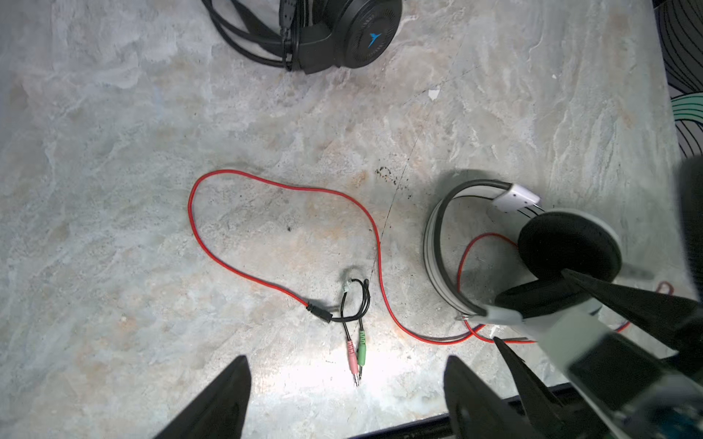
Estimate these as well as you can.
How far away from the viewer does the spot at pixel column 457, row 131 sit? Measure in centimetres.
Estimated at 35.6 centimetres.
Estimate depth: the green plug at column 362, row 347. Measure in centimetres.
About 28.1 centimetres.
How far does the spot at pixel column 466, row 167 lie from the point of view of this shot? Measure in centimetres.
Roughly 35.3 centimetres from the viewpoint.
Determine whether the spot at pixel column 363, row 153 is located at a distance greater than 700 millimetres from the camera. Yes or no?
No
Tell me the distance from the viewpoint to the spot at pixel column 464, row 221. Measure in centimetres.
Somewhere near 34.2 centimetres.
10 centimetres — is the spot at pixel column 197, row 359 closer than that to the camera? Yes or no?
No
